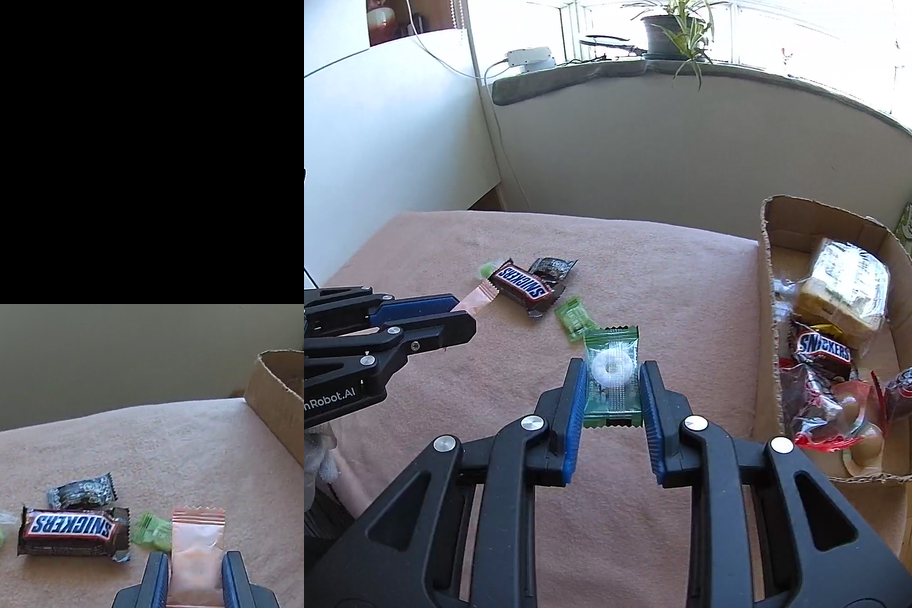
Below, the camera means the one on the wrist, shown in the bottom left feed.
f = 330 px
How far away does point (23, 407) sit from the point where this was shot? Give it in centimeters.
About 67.5 cm
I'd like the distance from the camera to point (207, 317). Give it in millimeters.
About 699 mm
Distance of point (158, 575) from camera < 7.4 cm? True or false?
False
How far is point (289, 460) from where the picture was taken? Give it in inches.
About 11.6 in
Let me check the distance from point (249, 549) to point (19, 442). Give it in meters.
About 0.217 m
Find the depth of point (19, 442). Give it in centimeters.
About 28.3 cm
